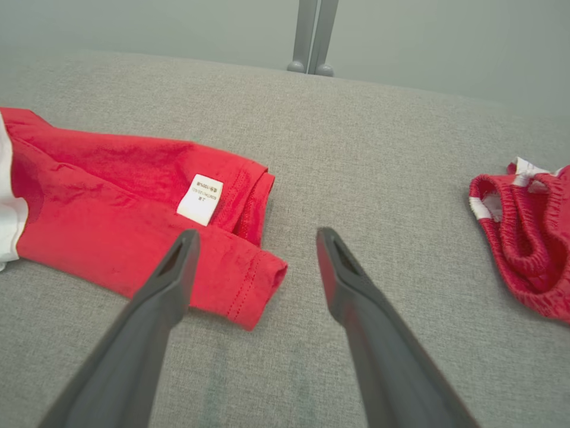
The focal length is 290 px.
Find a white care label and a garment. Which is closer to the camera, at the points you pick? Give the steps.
White care label: at (198, 204), depth ≈ 20.4 cm
Garment: at (100, 183), depth ≈ 23.6 cm
Depths: 20.4 < 23.6
Answer: white care label
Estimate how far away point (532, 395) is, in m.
0.182
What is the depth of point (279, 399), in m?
0.183
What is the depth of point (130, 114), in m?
0.328
